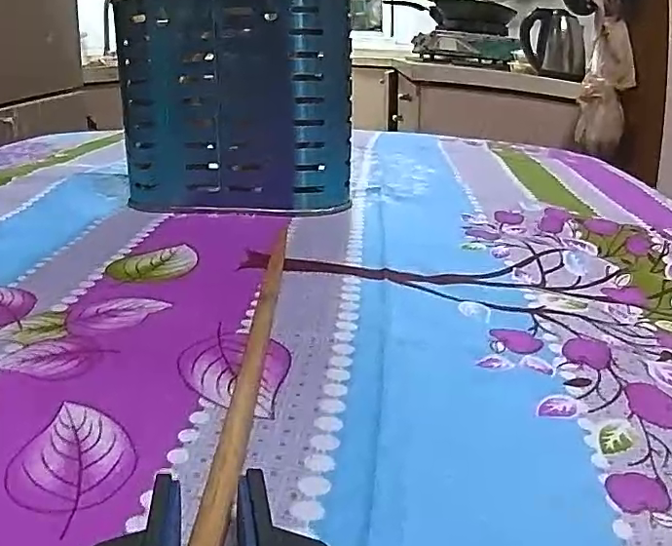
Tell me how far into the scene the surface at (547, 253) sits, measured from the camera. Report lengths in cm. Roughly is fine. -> Depth: 30 centimetres.
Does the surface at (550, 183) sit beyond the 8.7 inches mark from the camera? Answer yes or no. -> Yes.
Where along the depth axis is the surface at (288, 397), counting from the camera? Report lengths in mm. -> Its depth is about 174 millimetres.
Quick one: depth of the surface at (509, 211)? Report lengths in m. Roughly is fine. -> Looks like 0.38 metres.
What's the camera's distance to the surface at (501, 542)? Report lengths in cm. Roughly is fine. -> It's about 12 centimetres away.
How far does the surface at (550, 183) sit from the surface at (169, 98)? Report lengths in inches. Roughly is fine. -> Close to 13 inches.
